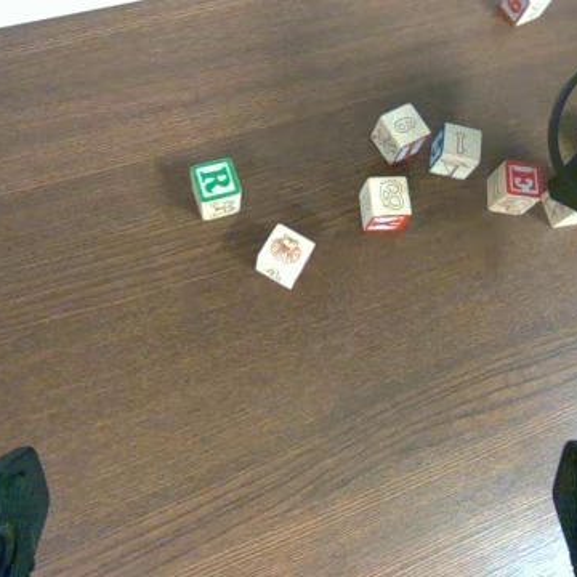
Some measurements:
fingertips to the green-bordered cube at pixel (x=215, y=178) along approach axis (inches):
12
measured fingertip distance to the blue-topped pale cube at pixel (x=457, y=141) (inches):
14
